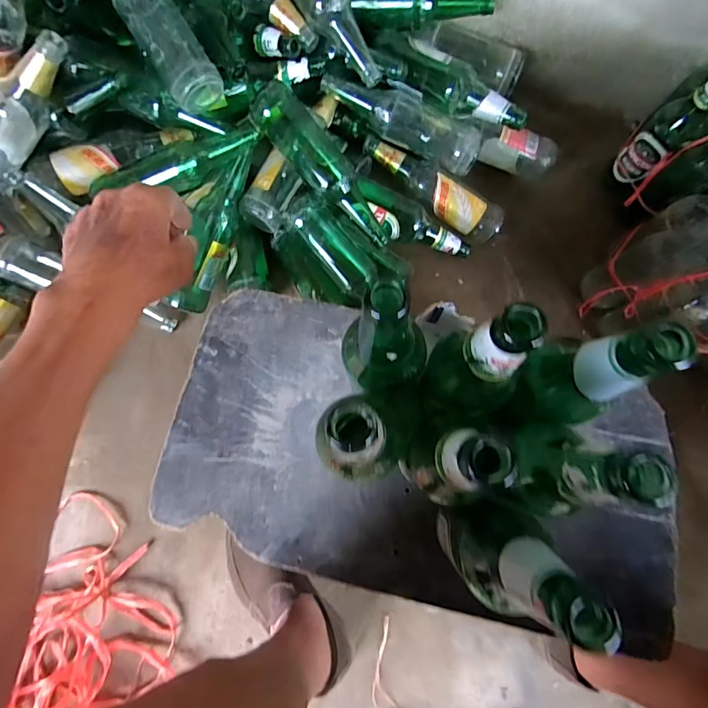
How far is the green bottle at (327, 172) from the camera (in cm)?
61.3
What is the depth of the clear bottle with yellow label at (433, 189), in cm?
70.5
